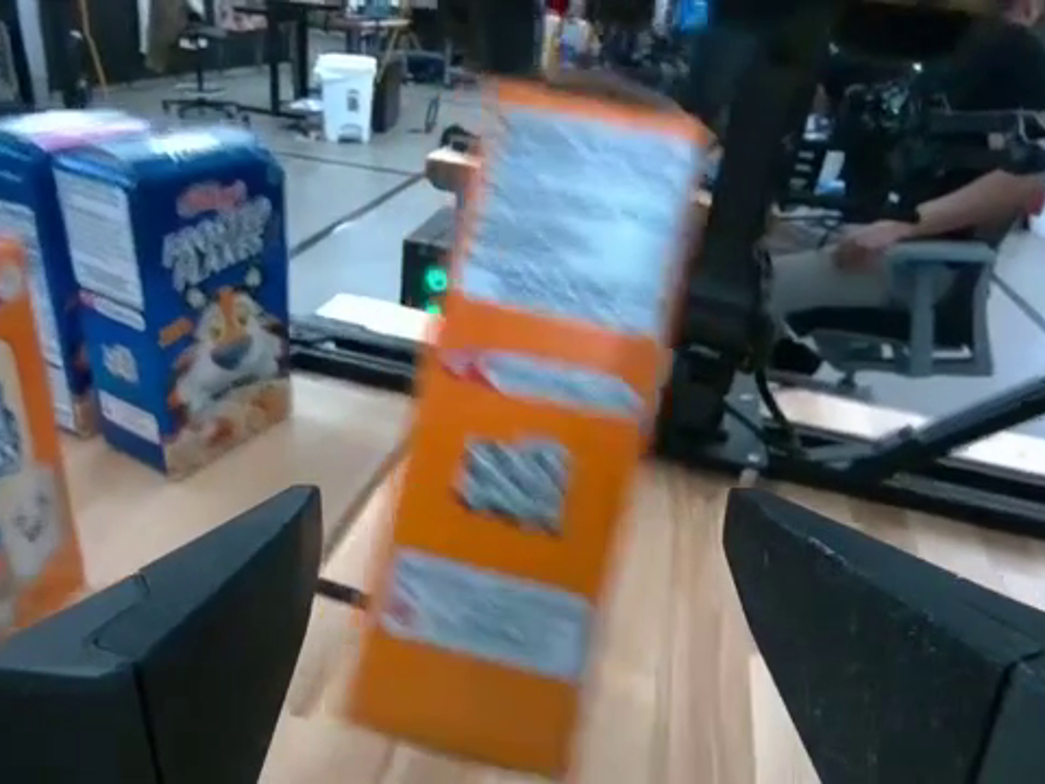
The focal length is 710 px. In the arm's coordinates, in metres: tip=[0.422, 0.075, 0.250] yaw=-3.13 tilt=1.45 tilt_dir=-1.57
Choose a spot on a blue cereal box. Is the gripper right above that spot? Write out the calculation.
Blue cereal box: at (7, 149)
Going straight down, the gripper lands at: (517, 626)
Offset right in the image ≈ -0.175 m
Offset up in the image ≈ 0.172 m
Image right, in the arm's axes = (cos(yaw), sin(yaw)) = (cos(-3.13), sin(-3.13)) = (-1.000, -0.012)
Image up, in the arm's axes = (-sin(yaw), cos(yaw)) = (0.012, -1.000)
Move = offset right * image right + offset up * image up = -0.175 * (-1.000, -0.012) + 0.172 * (0.012, -1.000) = (0.177, -0.170) m
New position = tip + move = (0.422, 0.075) + (0.177, -0.170) = (0.599, -0.095) m
Length of the move = sqrt(0.177^2 + (-0.170)^2) = 0.245 m
Lined up (within 0.02 m)? 0.245 >= 0.02, so no
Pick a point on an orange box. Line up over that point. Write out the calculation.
Orange box: at (543, 369)
Going straight down, the gripper lands at: (517, 626)
Offset right in the image ≈ 0.002 m
Offset up in the image ≈ 0.023 m
Image right, in the arm's axes = (cos(yaw), sin(yaw)) = (cos(-3.13), sin(-3.13)) = (-1.000, -0.012)
Image up, in the arm's axes = (-sin(yaw), cos(yaw)) = (0.012, -1.000)
Move = offset right * image right + offset up * image up = 0.002 * (-1.000, -0.012) + 0.023 * (0.012, -1.000) = (-0.002, -0.023) m
New position = tip + move = (0.422, 0.075) + (-0.002, -0.023) = (0.420, 0.052) m
Length of the move = sqrt((-0.002)^2 + (-0.023)^2) = 0.023 m
Lined up before moving (within 0.02 m)? 0.023 >= 0.02, so no
